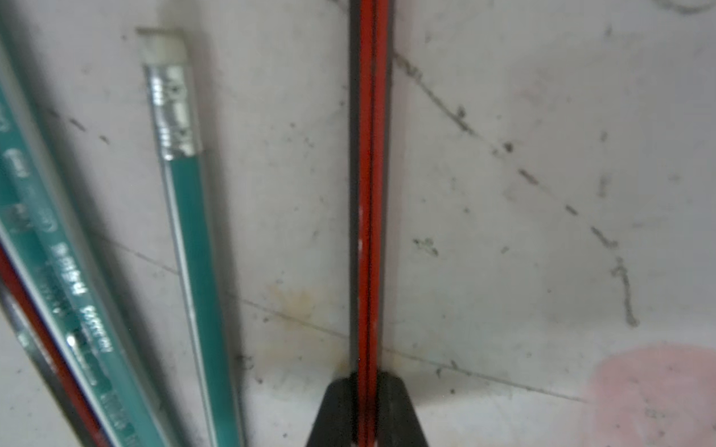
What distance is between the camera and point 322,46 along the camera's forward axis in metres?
0.063

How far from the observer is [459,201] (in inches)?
3.02

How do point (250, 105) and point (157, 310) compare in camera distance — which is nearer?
point (250, 105)

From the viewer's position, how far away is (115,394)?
0.305 feet

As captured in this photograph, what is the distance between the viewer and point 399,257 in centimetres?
8.2

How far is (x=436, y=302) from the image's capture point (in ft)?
0.289

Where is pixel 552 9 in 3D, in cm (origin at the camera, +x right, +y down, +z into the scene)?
(3.3, -3.3, 6.0)

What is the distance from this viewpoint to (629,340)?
0.094m

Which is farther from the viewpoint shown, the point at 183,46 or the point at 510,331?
the point at 510,331

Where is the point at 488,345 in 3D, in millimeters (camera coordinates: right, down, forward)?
(31, 27, 94)

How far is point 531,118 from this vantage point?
2.71 inches

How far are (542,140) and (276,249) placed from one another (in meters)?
0.056

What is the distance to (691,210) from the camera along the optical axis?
0.255 ft

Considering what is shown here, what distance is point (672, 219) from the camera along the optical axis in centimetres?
7.9

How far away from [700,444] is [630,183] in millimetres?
83

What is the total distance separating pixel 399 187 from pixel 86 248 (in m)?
0.064

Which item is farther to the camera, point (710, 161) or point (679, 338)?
point (679, 338)

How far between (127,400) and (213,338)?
0.089 feet

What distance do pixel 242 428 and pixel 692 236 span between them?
0.114 metres

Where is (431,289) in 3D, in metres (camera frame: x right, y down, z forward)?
(0.016, 0.013, 0.087)

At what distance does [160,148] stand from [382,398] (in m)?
0.067
